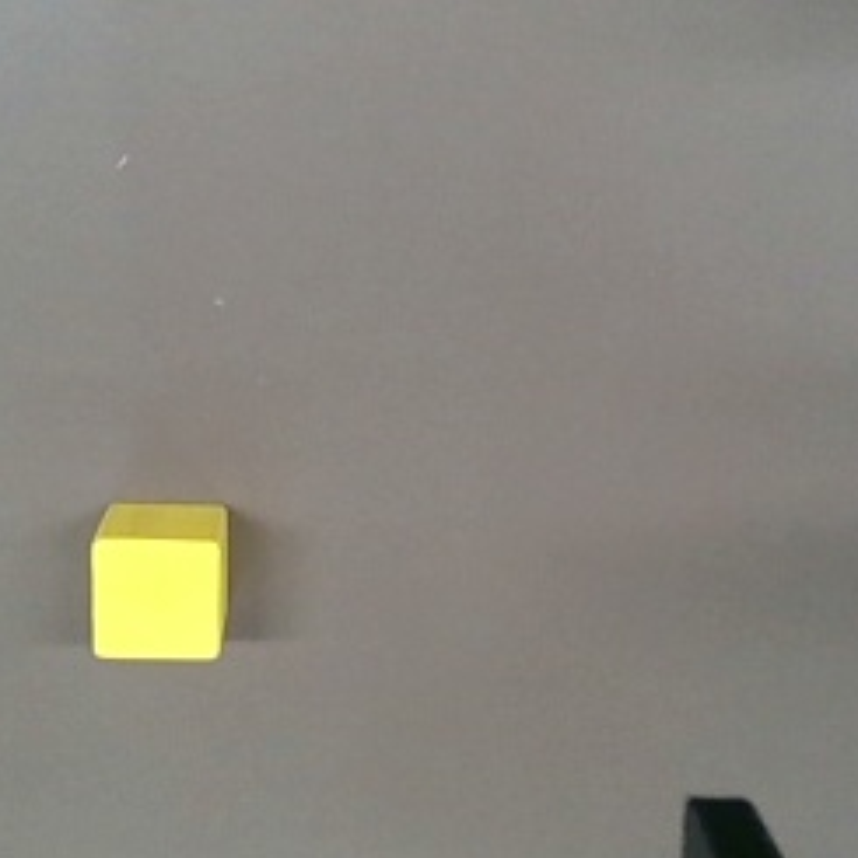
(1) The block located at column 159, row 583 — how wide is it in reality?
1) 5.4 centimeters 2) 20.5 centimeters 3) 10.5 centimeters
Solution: 1
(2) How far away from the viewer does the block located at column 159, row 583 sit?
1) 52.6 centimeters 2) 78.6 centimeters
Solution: 1
